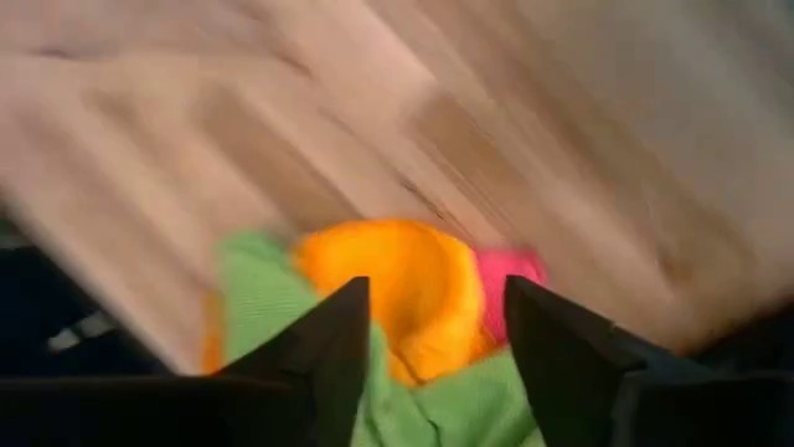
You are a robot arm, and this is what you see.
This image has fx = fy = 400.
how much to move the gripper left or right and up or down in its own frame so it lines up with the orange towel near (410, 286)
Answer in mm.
7 mm to the left; 58 mm down

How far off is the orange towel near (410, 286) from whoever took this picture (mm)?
230 mm

